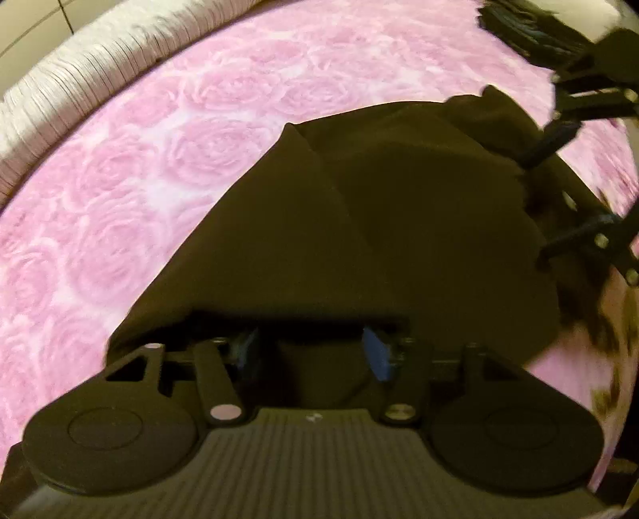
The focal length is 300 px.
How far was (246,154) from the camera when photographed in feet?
0.802

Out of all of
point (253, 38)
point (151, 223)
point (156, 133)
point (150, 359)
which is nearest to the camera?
point (150, 359)

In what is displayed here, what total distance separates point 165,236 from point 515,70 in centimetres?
53.3

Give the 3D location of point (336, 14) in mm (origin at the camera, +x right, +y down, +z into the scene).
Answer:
(35, -464, 402)

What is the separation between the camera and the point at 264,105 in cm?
27.5

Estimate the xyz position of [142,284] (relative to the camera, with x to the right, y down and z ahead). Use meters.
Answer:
(-0.130, 0.012, 0.195)

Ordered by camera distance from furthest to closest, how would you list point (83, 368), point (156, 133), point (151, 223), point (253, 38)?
point (253, 38) > point (156, 133) > point (151, 223) > point (83, 368)

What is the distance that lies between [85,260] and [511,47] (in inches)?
28.67

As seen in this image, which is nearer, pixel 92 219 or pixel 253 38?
pixel 92 219

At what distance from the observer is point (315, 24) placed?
376 mm

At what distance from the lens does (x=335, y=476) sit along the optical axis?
43 mm

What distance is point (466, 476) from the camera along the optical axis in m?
0.040

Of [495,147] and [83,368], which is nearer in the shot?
[83,368]

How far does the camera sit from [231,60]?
12.97 inches

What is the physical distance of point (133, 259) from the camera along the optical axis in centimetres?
20.4

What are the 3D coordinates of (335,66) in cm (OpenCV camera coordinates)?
(2.2, -24.4, 30.5)

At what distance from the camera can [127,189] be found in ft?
0.776

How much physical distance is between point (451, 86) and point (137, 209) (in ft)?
1.202

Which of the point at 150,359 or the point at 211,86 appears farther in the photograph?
the point at 211,86

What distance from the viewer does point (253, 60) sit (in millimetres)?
324

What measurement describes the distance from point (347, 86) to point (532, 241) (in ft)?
0.797

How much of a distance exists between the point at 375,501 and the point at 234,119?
31.0 centimetres

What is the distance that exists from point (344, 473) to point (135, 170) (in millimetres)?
305
